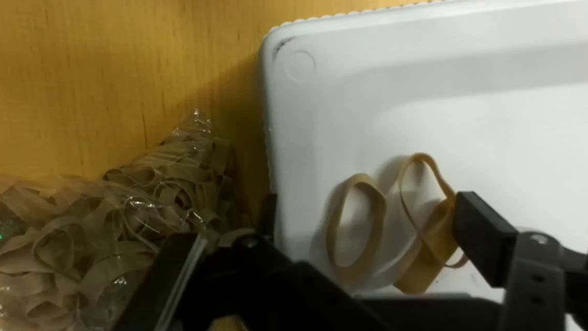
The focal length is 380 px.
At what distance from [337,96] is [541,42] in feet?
0.303

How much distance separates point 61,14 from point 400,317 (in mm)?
370

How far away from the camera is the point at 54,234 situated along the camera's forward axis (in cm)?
20.1

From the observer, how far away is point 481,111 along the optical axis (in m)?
0.179

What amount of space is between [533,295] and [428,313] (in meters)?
0.023

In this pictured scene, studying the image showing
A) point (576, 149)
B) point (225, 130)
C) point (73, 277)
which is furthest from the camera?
point (225, 130)

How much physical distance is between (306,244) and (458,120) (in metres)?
0.097

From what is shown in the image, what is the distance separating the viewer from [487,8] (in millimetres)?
164

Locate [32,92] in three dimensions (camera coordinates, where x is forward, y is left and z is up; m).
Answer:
(0.351, 0.237, 0.066)

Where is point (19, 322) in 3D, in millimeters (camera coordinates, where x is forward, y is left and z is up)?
(240, 171, -99)

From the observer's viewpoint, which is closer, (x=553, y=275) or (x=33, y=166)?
(x=553, y=275)

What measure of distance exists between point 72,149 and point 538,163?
1.228 ft

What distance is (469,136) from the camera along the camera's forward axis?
0.598ft

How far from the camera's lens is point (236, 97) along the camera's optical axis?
0.342 metres

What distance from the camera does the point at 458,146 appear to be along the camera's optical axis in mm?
184

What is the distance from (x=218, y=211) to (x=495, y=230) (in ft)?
0.677

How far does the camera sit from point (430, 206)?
192mm

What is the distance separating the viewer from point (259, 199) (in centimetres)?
36.3

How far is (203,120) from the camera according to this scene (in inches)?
13.55

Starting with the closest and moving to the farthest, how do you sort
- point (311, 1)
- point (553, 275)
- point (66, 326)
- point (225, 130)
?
point (553, 275) < point (66, 326) < point (311, 1) < point (225, 130)

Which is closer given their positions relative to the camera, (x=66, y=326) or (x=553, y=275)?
(x=553, y=275)

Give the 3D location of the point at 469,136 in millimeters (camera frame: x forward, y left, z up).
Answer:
(182, -85, 14)

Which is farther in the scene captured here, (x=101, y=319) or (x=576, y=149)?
(x=101, y=319)
